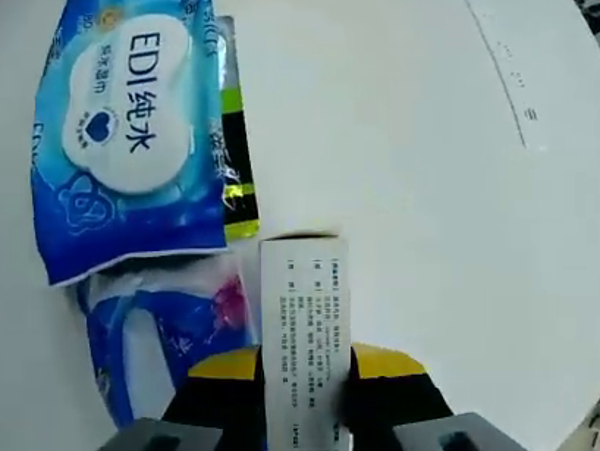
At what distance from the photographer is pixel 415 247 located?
20.6 centimetres

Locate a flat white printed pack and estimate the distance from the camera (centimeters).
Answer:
(305, 379), 9.1 centimeters

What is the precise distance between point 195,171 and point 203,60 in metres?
0.062

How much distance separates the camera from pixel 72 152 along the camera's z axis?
12.3 cm

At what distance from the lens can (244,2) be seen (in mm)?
194

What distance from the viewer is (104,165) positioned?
0.128 m

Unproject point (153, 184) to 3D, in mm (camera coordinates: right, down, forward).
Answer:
(-70, -19, 135)

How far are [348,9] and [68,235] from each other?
0.260m

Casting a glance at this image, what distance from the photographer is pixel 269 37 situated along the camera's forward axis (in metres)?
0.195

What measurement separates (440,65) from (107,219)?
0.278m

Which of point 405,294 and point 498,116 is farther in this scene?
point 498,116

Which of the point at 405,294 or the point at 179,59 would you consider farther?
the point at 405,294

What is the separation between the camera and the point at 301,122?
195mm

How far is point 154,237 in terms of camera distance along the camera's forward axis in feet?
0.425

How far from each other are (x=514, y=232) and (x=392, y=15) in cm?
22.6

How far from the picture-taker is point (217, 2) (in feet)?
0.619

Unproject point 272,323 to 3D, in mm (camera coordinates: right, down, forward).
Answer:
(-9, 30, 92)

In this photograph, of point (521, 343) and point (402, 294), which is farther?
point (521, 343)
